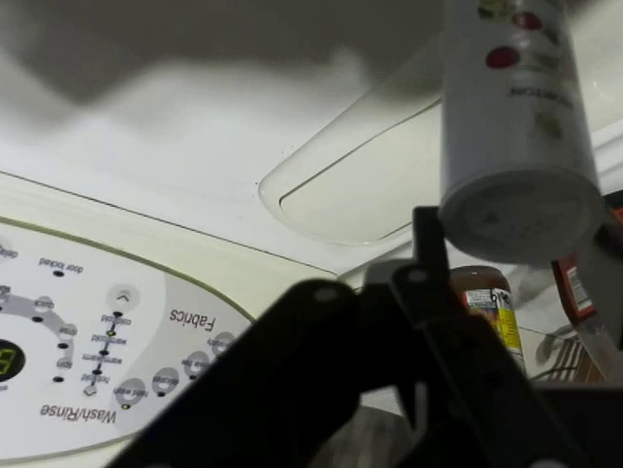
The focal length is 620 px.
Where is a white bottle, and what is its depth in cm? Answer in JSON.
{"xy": [513, 81], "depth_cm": 15.9}
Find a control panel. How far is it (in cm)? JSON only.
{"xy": [12, 350], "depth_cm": 35.4}
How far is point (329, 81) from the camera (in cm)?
31.4
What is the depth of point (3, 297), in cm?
35.0
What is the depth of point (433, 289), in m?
0.121
